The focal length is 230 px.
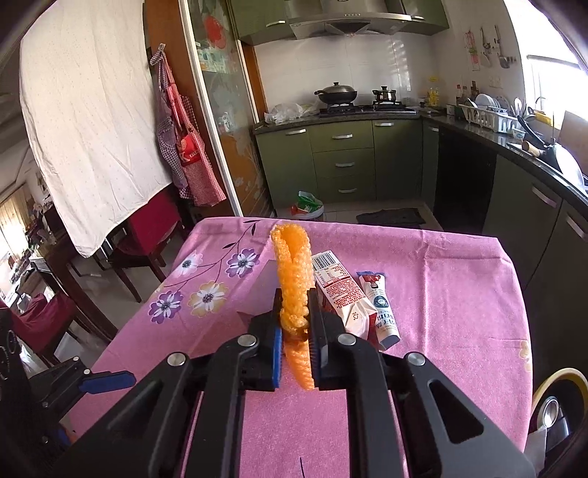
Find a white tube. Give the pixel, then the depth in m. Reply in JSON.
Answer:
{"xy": [382, 313], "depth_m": 0.217}

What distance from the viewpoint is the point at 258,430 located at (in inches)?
6.36

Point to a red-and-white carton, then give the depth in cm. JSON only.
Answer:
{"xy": [341, 290], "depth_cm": 22.6}

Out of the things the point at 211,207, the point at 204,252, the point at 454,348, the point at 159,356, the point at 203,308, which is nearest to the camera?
the point at 454,348

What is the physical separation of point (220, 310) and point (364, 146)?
154.9cm

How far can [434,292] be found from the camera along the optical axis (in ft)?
0.81

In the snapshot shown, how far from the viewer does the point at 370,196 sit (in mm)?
1695

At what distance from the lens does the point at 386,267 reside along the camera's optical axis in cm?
30.4

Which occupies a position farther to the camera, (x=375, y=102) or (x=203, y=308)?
(x=375, y=102)

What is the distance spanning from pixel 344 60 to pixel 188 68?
54.04 inches

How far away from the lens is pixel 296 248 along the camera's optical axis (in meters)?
0.12

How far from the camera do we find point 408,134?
52.89 inches

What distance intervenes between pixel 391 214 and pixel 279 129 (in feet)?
3.52

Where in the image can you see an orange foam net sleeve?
(290, 257)

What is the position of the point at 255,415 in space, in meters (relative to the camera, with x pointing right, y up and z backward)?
(-0.036, -0.173, -0.176)

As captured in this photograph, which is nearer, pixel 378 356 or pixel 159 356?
pixel 378 356

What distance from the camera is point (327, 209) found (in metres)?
1.82

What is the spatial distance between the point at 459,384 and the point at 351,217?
5.399ft

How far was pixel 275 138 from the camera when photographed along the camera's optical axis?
5.045 feet

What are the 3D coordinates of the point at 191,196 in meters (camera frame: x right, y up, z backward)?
(-0.606, 0.280, -1.262)
